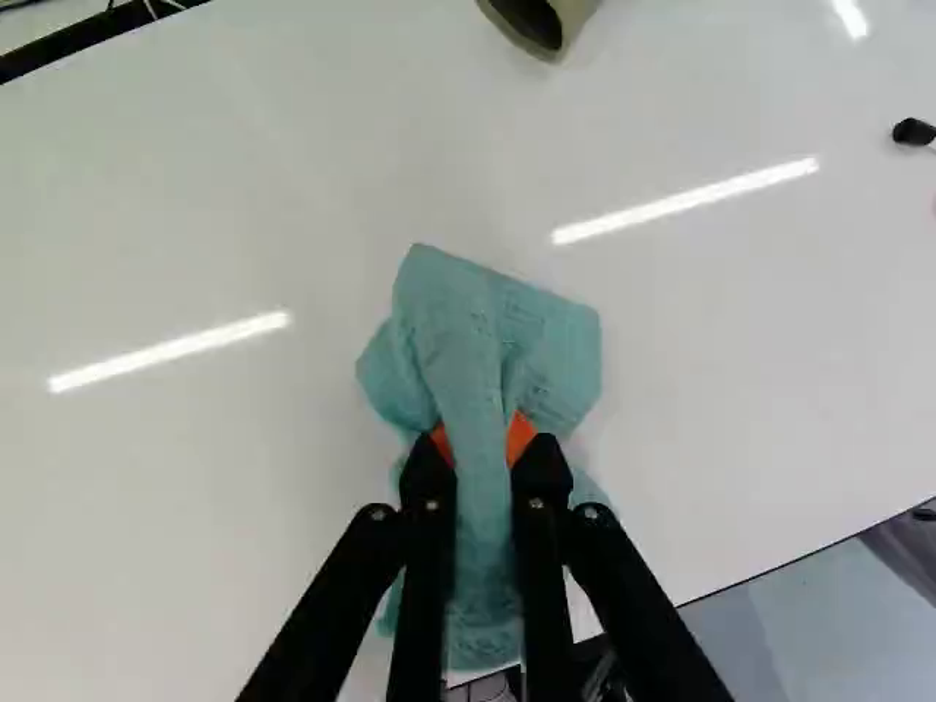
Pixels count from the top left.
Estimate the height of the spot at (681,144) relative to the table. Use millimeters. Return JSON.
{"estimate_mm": 0}
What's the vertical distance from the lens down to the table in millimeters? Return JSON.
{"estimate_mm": 254}
